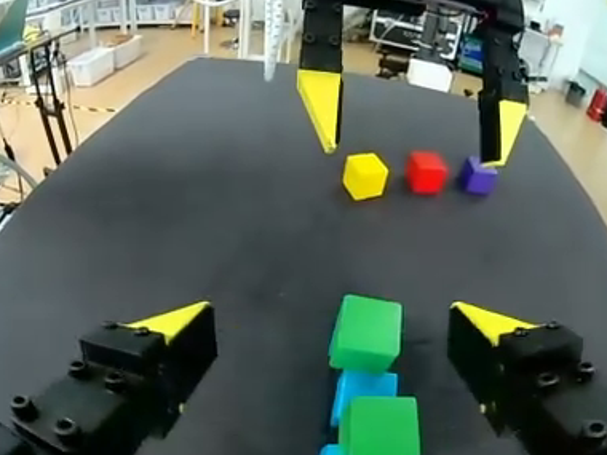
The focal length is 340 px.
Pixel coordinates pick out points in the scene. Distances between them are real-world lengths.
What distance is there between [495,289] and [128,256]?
29.8 centimetres

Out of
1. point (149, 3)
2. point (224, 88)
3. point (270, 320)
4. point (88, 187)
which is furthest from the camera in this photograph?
point (149, 3)

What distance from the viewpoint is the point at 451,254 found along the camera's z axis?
10.73 inches

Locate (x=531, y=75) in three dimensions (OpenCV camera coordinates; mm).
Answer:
(2944, -1936, 3341)

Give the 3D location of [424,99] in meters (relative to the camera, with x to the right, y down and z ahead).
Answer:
(0.200, -0.213, 0.510)

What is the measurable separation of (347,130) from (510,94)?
0.271 metres

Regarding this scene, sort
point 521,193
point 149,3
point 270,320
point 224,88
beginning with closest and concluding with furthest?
1. point 270,320
2. point 521,193
3. point 224,88
4. point 149,3

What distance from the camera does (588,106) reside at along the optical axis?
305.4 centimetres

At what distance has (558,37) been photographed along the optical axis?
297.5cm

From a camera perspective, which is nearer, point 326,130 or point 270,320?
point 326,130

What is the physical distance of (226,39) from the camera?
3236mm

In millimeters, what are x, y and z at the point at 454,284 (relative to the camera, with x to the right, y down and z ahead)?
(119, 49, 250)

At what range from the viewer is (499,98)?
5.93 inches

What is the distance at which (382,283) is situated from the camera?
248 mm

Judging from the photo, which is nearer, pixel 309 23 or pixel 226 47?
pixel 309 23

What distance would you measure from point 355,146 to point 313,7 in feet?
0.809

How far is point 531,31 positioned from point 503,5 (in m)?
4.565

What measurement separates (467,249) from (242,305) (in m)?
0.197

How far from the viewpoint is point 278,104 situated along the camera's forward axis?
0.446m

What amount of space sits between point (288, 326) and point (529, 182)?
0.354m

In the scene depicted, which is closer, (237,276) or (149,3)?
(237,276)

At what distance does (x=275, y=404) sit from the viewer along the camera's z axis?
17.9cm

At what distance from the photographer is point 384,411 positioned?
4.96 inches
